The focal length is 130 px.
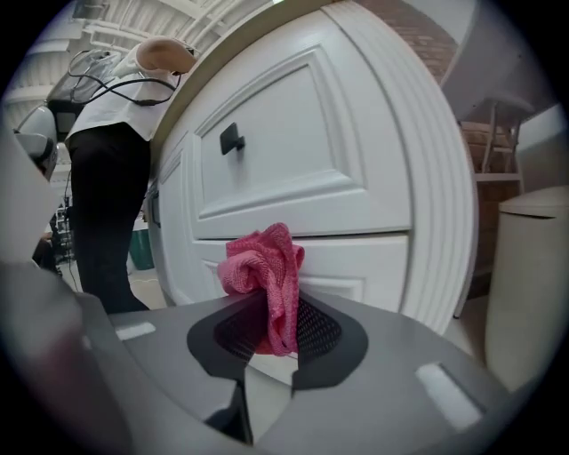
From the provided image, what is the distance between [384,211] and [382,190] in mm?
14

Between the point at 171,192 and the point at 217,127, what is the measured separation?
0.244m

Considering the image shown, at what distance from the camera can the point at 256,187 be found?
14.1cm

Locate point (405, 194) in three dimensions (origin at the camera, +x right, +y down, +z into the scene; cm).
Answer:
(8.2, -2.1, 7.1)

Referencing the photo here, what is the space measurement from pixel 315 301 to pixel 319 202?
0.241 feet

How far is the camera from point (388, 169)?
74 millimetres

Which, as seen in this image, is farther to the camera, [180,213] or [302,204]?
[180,213]

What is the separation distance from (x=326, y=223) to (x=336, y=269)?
0.128 feet

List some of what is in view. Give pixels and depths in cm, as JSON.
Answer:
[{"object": "cabinet", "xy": [356, 161], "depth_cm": 8.6}, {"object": "cloth", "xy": [265, 271], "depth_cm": 9.6}]

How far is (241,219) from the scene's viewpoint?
0.499 feet

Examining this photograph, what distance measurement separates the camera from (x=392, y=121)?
6.5 cm

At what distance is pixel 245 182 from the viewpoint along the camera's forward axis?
0.150 metres

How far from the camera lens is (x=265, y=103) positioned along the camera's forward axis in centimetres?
12.3

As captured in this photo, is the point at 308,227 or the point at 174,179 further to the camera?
the point at 174,179

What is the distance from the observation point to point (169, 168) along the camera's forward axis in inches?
11.55

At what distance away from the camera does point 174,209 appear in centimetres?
28.1

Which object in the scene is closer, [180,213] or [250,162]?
[250,162]

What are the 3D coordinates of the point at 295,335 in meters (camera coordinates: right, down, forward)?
(0.009, 0.088, 0.088)
